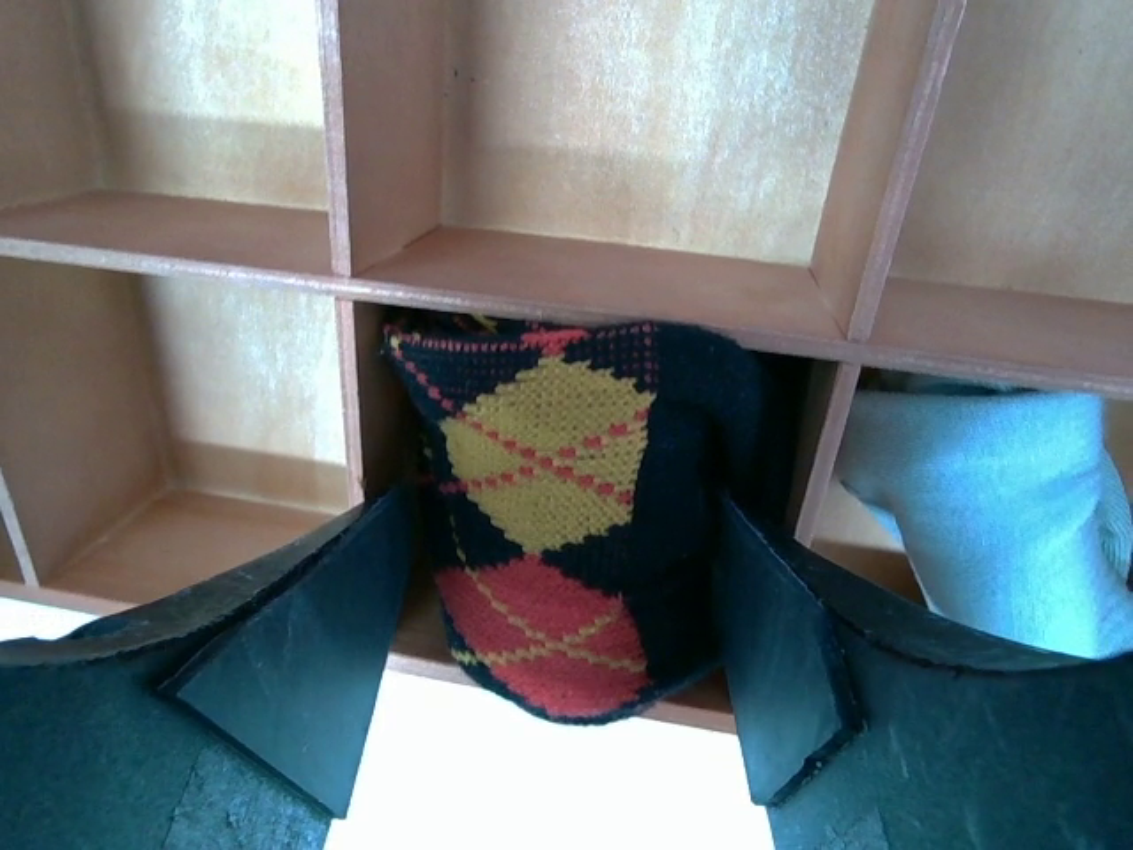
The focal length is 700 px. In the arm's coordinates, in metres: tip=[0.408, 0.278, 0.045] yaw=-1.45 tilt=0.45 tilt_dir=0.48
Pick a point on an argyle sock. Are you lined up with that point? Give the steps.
Argyle sock: at (567, 514)
Spot straight below the gripper: (556, 507)
Error right in the image ≈ 0.008 m
Error up in the image ≈ 0.018 m
Image right, in the arm's axes = (cos(yaw), sin(yaw)) = (cos(-1.45), sin(-1.45)) = (0.121, -0.993)
Image up, in the arm's axes = (-sin(yaw), cos(yaw)) = (0.993, 0.121)
Move = error right × image right + error up × image up = 0.008 × (0.121, -0.993) + 0.018 × (0.993, 0.121) = (0.019, -0.006) m
Goal = tip + move = (0.408, 0.278) + (0.019, -0.006) = (0.427, 0.272) m
Distance to move = √(0.019² + (-0.006)²) = 0.01992 m
Lined up (within 0.02 m)? 0.01992 < 0.02, so yes
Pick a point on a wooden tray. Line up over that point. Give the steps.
Wooden tray: at (585, 284)
Spot straight below the gripper: (556, 507)
Error right in the image ≈ 0.006 m
Error up in the image ≈ 0.051 m
Image right, in the arm's axes = (cos(yaw), sin(yaw)) = (cos(-1.45), sin(-1.45)) = (0.121, -0.993)
Image up, in the arm's axes = (-sin(yaw), cos(yaw)) = (0.993, 0.121)
Move = error right × image right + error up × image up = 0.006 × (0.121, -0.993) + 0.051 × (0.993, 0.121) = (0.051, 0.000) m
Goal = tip + move = (0.408, 0.278) + (0.051, 0.000) = (0.459, 0.278) m
Distance to move = √(0.051² + 0.000²) = 0.051 m
Lined up to begin with (within 0.02 m)? 0.051 ≥ 0.02, so no
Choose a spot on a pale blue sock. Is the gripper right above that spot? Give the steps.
Pale blue sock: at (992, 505)
Spot straight below the gripper: (556, 507)
Error right in the image ≈ 0.083 m
Error up in the image ≈ 0.013 m
Image right, in the arm's axes = (cos(yaw), sin(yaw)) = (cos(-1.45), sin(-1.45)) = (0.121, -0.993)
Image up, in the arm's axes = (-sin(yaw), cos(yaw)) = (0.993, 0.121)
Move = error right × image right + error up × image up = 0.083 × (0.121, -0.993) + 0.013 × (0.993, 0.121) = (0.023, -0.081) m
Goal = tip + move = (0.408, 0.278) + (0.023, -0.081) = (0.431, 0.197) m
Distance to move = √(0.023² + (-0.081)²) = 0.084 m
Lined up (within 0.02 m)? 0.084 ≥ 0.02, so no
